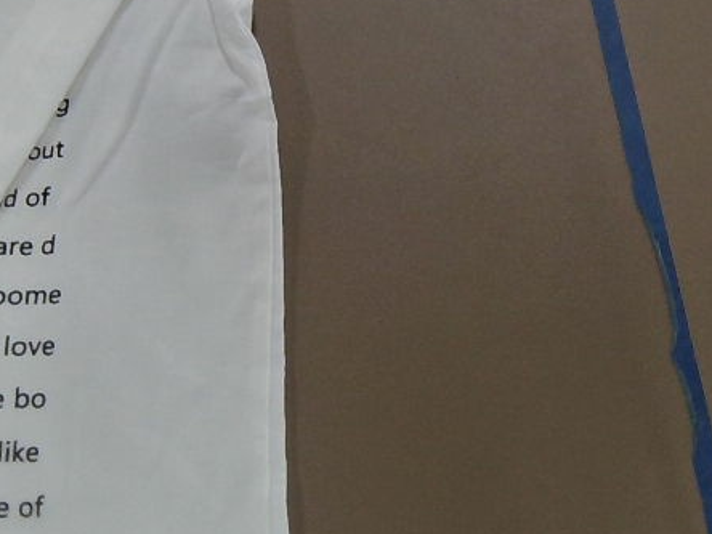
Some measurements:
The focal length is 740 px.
[request] What's the depth to the spot at pixel (404, 44), in metres? Return JSON.
[reply] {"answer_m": 0.331}
[request] The spot at pixel (307, 218) is how far from the camera, in metres? Return JSON.
[reply] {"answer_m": 0.323}
[request] Tell me how far it is between the spot at pixel (84, 284) and the spot at pixel (404, 44). In metres, please. Return JSON.
[reply] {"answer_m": 0.179}
[request] Where along the depth axis is the spot at pixel (475, 481), counting from the camera, in metres? Return JSON.
[reply] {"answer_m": 0.294}
[request] Range to the spot at pixel (669, 108), in metres? Return JSON.
[reply] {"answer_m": 0.309}
